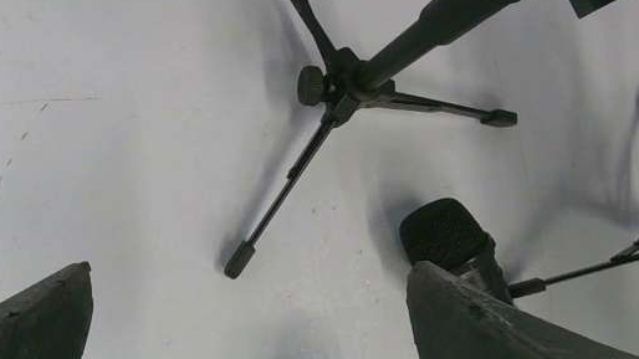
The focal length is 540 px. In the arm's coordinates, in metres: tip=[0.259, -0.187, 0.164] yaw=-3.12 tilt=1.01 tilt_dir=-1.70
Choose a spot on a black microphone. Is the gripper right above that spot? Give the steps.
Black microphone: at (446, 240)
Going straight down, the gripper lands at: (186, 277)
Offset right in the picture ≈ 0.137 m
Offset up in the picture ≈ 0.020 m
Picture right, in the arm's axes = (cos(yaw), sin(yaw)) = (cos(-3.12), sin(-3.12)) = (-1.000, -0.022)
Picture up, in the arm's axes = (-sin(yaw), cos(yaw)) = (0.022, -1.000)
Move = offset right · picture right + offset up · picture up = 0.137 · (-1.000, -0.022) + 0.020 · (0.022, -1.000) = (-0.137, -0.023) m
Goal = tip + move = (0.259, -0.187) + (-0.137, -0.023) = (0.122, -0.210) m
Length of the move = √((-0.137)² + (-0.023)²) = 0.139 m
Lined up (within 0.02 m)? 0.139 ≥ 0.02, so no
